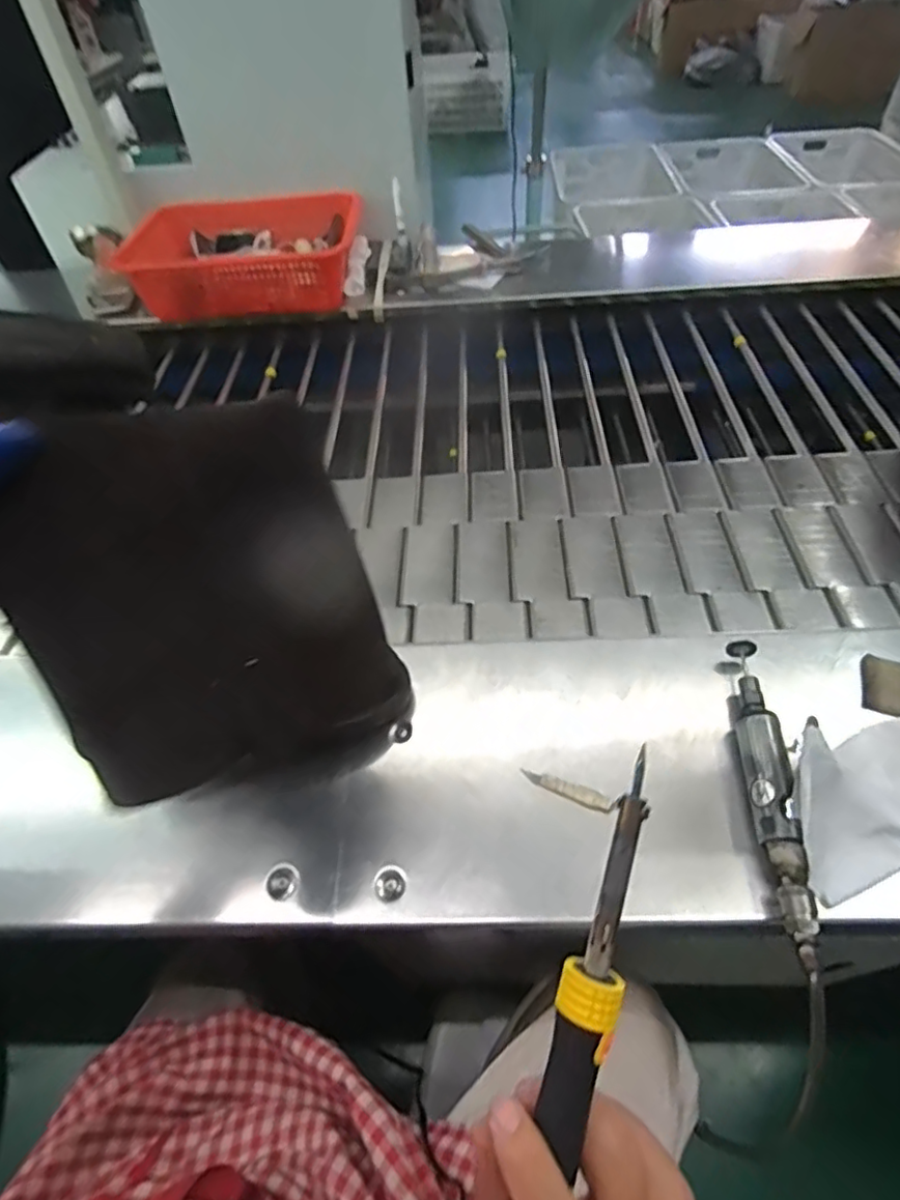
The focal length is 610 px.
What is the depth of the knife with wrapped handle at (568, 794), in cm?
50.1
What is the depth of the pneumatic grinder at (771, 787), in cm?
48.1
